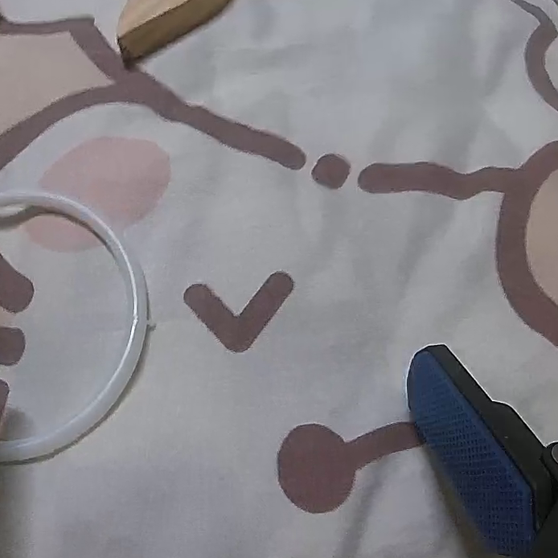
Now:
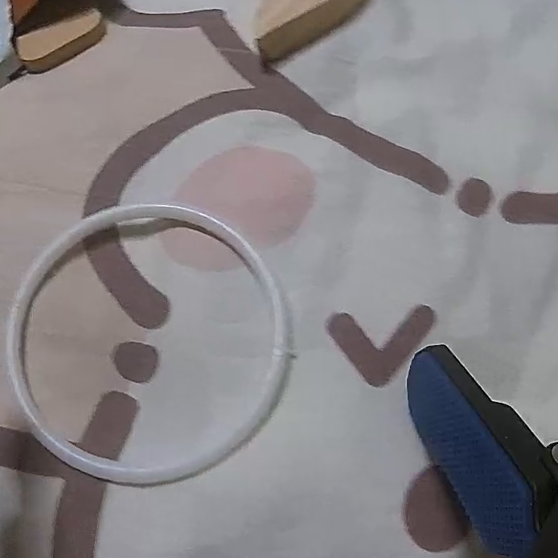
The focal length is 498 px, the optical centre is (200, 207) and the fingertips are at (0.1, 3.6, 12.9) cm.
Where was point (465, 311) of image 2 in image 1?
[327, 276]
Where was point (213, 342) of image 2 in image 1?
[75, 320]
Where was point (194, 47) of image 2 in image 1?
[63, 50]
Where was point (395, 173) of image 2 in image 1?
[251, 153]
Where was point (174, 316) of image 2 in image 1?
[38, 297]
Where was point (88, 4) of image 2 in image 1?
out of view
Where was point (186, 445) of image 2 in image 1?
[51, 421]
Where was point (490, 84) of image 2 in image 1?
[351, 69]
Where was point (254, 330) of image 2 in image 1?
[113, 305]
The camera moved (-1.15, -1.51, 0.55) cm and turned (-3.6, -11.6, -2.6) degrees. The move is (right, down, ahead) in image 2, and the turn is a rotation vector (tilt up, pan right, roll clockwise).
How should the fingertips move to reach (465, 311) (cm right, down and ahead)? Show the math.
In image 1: (327, 276)
Lens distortion: too large to triangulate
Estimated depth ~ 11.9 cm
Right of the camera ~ 7.2 cm
Down from the camera ~ 2.8 cm
Offset = (right, down, depth) - fingertips = (7.2, 2.8, 11.9) - (0.1, 3.6, 12.9) = (7.1, -0.8, -1.0) cm
Between the fingers? no
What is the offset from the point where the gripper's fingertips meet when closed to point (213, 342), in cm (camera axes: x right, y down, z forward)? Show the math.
In image 1: (75, 320)
Lens distortion: small
Without the rotation = (75, 320) rotated by (3.6, 11.6, 2.6) degrees = (175, 281)
Shift in y = 281 - 342 = -61 px
Pixels from centre = 281 - 207 = 74 px
Depth = (focal length * move down - pixels from centre * move ahead) / shift = (498 * (-1.51) - 74 * 0.55) / (-61) = (-751.98 - 40.7) / (-61) = -792.68 / (-61) = 13.0 cm
Right of the camera = (x - centre x) * depth / focal length = (213 - 200) * 13.0 / 498 = 0.3 cm
Down from the camera = (y - centre y) * depth / focal length = (342 - 207) * 13.0 / 498 = 3.5 cm
Offset = (right, down, depth) - fingertips = (0.3, 3.5, 13.0) - (0.1, 3.6, 12.9) = (0.2, -0.1, 0.1) cm
Between the fingers? yes
